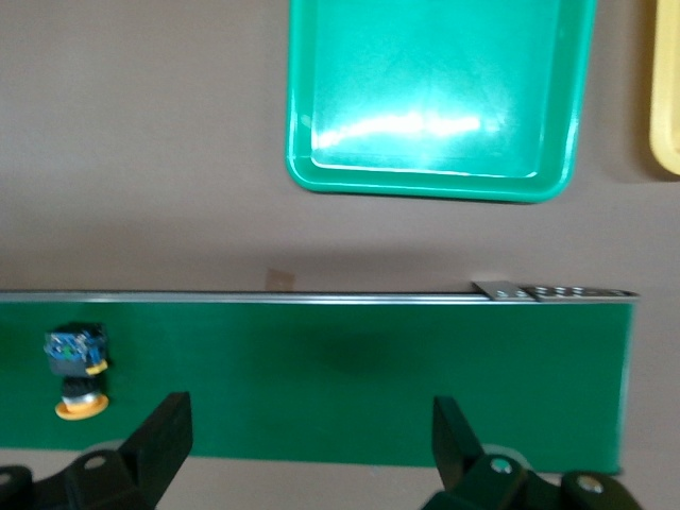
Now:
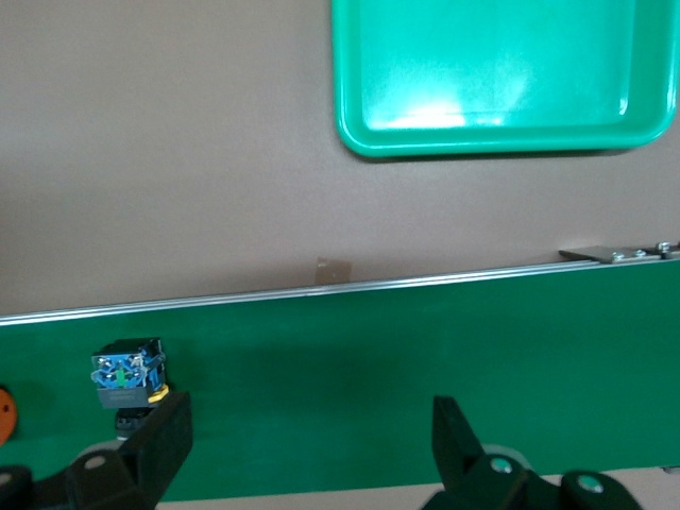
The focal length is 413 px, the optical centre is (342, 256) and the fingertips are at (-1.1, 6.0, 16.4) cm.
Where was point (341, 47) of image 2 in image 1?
[292, 98]
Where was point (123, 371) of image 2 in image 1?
[69, 347]
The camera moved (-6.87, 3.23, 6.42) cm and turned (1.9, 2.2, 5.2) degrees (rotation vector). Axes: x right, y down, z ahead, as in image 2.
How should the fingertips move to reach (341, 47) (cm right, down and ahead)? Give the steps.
Match in image 1: (292, 98)
Lens distortion: small
With the camera's turn undone = (292, 98) rotated by (-1.9, -2.2, -5.2) degrees = (263, 118)
Parallax in x = 263 − 341 = -78 px
Pixels from centre = 263 − 342 = -79 px
Depth = (focal length × move right − pixels from centre × move ahead) / parallax = (413 × (-6.87) − (-79) × 6.42) / (-78) = (-2837.31 − (-507.18)) / (-78) = -2330.13 / (-78) = 29.9 cm
Right of the camera ≈ -0.1 cm
Down from the camera ≈ -15.3 cm
From the fingertips = (right, down, depth) − fingertips = (-0.1, -15.3, 29.9) − (-1.1, 6.0, 16.4) = (1.0, -21.3, 13.5) cm
Is that point where the fingertips would close? no
